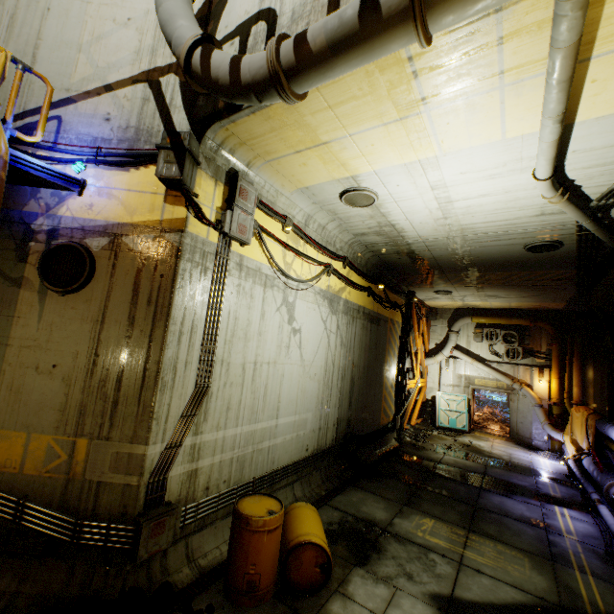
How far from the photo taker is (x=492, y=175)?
5.51 metres

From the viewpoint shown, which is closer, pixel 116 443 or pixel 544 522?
pixel 116 443

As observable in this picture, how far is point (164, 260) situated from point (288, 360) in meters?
3.61

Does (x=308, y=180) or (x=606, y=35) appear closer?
(x=606, y=35)

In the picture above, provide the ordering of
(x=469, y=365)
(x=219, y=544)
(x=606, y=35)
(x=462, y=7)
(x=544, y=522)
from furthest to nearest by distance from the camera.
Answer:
(x=469, y=365) → (x=544, y=522) → (x=219, y=544) → (x=606, y=35) → (x=462, y=7)

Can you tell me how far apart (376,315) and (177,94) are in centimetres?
914

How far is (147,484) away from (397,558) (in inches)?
187

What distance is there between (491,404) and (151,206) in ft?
114

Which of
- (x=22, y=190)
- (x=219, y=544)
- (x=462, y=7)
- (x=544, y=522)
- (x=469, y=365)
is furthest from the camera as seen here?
(x=469, y=365)

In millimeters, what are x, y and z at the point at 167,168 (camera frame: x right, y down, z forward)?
(-2124, -2110, 4672)

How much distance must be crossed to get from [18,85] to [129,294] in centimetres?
330

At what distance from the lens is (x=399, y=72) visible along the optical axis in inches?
147

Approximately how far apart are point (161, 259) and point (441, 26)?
4.43 m

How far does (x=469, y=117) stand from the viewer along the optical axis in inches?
169

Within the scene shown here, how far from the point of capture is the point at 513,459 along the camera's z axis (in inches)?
519

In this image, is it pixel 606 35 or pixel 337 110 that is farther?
pixel 337 110

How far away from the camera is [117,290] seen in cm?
477

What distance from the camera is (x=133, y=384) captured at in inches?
181

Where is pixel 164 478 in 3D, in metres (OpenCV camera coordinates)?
(-2.18, 2.62, 4.70)

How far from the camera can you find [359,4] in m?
2.76

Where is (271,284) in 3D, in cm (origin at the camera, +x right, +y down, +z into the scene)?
(-78, -49, 669)

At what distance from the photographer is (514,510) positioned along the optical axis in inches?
328

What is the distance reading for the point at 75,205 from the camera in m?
4.93
